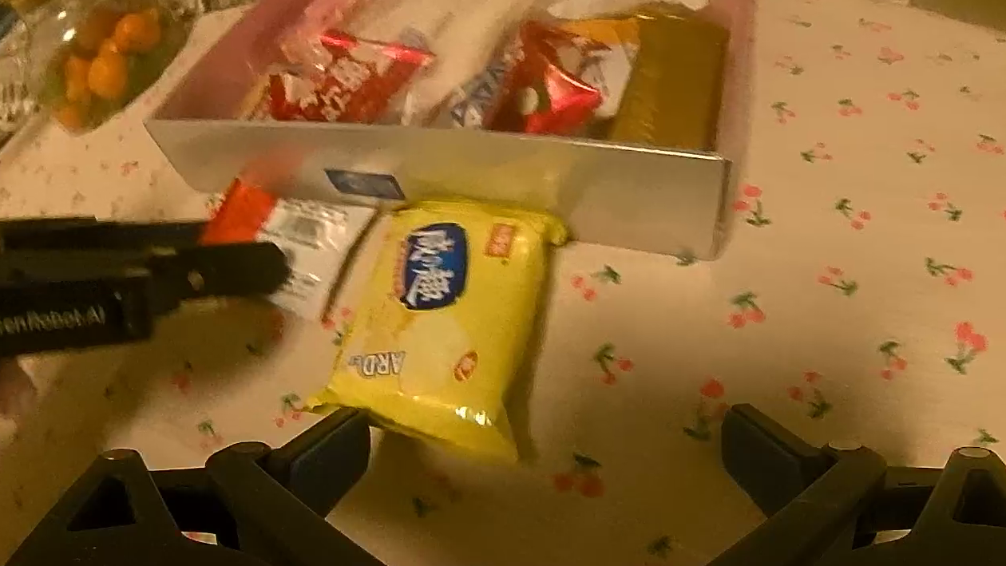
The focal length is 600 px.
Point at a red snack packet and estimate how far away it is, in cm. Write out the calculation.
Position in the image: (547, 99)
Endpoints: (511, 74), (594, 87)
Span in pixels = sqrt((594 - 511)^2 + (87 - 74)^2) = 84 px
True span ≈ 2.9 cm
Depth = focal length * true span / span in pixels = 600 * 2.9 / 84 = 20.7 cm
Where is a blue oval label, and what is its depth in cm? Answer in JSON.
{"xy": [436, 254], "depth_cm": 18.1}
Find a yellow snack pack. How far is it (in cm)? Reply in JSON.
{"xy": [432, 354], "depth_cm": 16.1}
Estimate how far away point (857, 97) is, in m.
0.226
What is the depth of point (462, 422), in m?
0.152
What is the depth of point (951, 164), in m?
0.198
